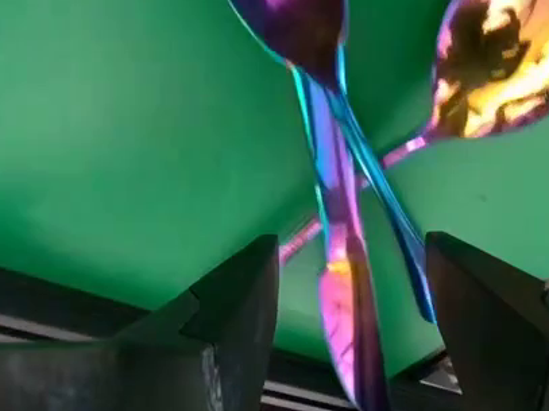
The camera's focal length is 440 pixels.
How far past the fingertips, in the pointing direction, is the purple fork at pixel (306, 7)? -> 0.016 m
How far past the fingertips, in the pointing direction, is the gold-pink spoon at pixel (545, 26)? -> 0.021 m
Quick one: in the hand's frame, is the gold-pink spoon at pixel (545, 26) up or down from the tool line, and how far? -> up 0.054 m
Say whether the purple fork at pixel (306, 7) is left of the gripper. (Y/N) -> Y
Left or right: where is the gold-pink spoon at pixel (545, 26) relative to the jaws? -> right
